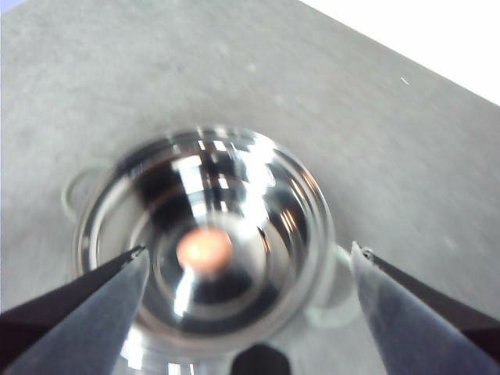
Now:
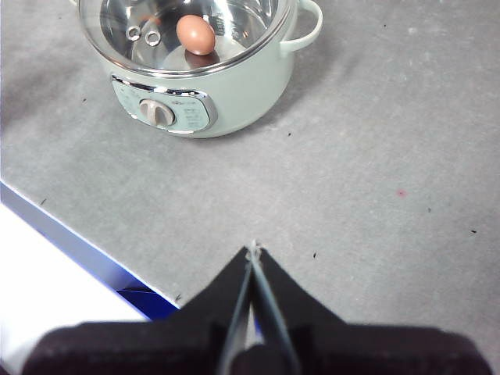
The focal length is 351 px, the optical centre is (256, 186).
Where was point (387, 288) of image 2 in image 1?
out of view
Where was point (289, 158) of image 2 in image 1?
out of view
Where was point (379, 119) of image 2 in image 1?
hidden
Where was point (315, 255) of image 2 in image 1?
out of view
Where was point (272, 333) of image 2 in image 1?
on the gripper
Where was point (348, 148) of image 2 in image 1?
out of view
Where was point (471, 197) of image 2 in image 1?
out of view
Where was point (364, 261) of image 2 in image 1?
out of view
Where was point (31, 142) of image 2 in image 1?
out of view
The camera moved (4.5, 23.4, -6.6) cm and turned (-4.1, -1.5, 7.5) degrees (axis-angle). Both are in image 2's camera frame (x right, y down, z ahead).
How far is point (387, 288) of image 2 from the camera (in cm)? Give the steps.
Match in image 1: out of view, so can't triangulate
Depth ≈ 38.9 cm
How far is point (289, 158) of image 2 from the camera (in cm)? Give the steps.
Match in image 1: out of view, so can't triangulate
Depth ≈ 45.7 cm
